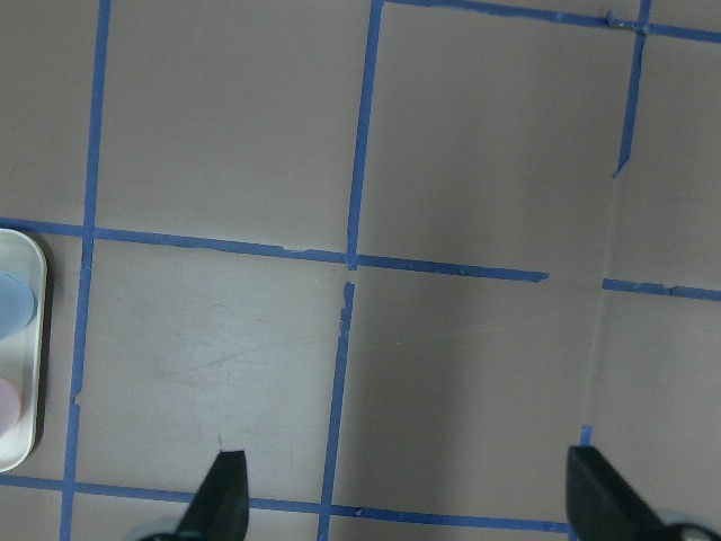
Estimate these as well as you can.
Measured at the fingertips, my distance to the cup at (x=16, y=295) is 44.2 centimetres.
